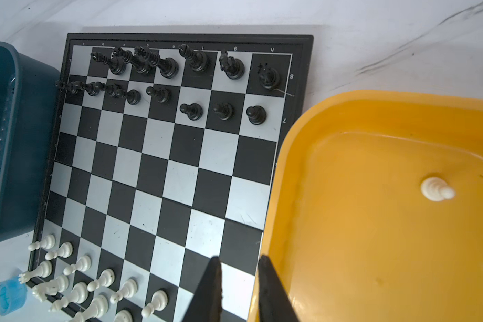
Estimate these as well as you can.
To slide the white pawn at (x=159, y=298) away from the centre of the photo, which side of it should you push on, left or right?
=> right
Suppose a toy car drives from the yellow bin at (x=405, y=273) straight to the photo's right side. Does it have to cross the middle of the photo?
=> no
If a crop mistakenly cut the part of the board at (x=157, y=187) out of the photo, which half was removed, left or right?
=> left
